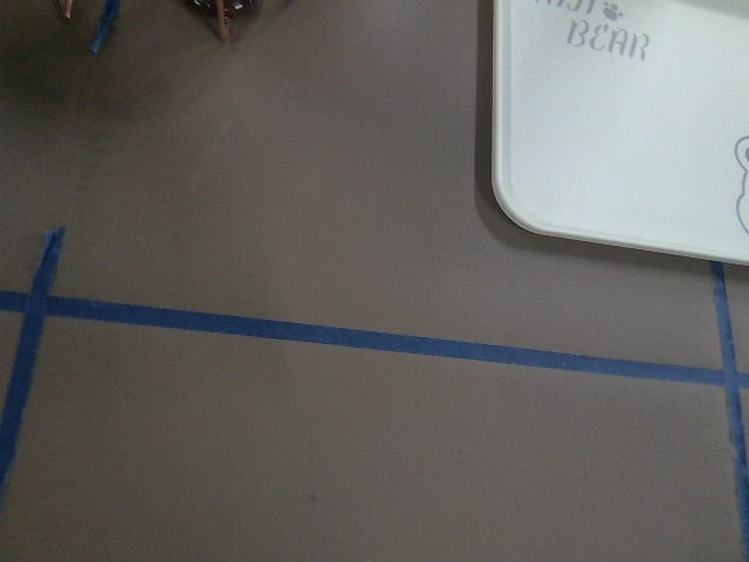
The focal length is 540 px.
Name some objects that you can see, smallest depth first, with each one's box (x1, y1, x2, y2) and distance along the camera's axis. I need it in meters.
1. blue tape strip: [0, 228, 64, 506]; 0.268 m
2. blue tape strip: [0, 292, 28, 313]; 0.270 m
3. blue tape strip: [48, 297, 723, 385]; 0.274 m
4. blue tape strip: [712, 262, 749, 561]; 0.336 m
5. white plastic tray: [493, 0, 749, 263]; 0.366 m

